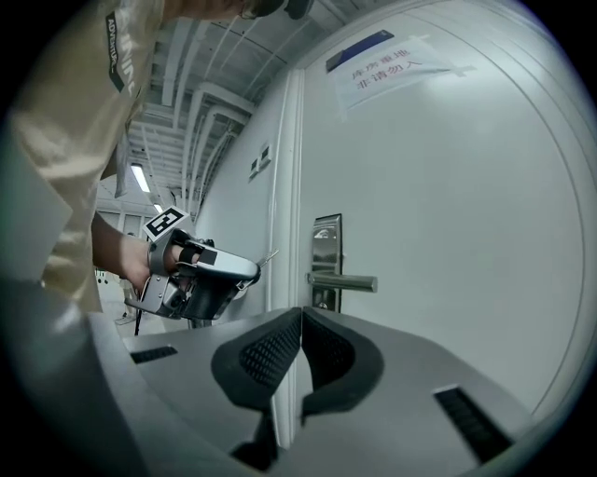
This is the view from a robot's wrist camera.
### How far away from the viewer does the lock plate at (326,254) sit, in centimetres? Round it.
29 centimetres

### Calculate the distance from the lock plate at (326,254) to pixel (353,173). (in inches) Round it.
7 inches

